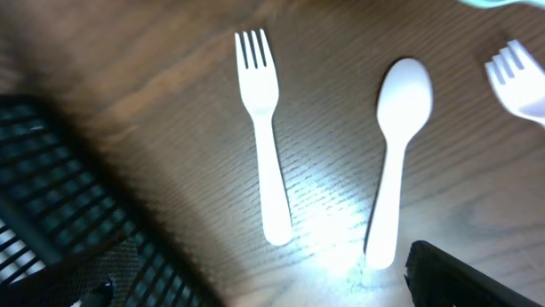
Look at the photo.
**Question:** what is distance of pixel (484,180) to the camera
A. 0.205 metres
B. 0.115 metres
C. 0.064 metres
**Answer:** A

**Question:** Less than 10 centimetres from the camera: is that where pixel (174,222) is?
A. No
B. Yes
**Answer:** A

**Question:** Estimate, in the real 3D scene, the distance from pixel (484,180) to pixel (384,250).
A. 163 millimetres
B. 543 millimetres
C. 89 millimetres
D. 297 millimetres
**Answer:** C

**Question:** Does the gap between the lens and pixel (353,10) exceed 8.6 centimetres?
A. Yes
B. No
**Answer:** A

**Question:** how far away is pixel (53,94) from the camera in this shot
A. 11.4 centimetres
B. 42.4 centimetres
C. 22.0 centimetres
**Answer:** C

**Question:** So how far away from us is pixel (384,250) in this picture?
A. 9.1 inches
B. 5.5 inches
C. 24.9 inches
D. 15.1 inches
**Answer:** A

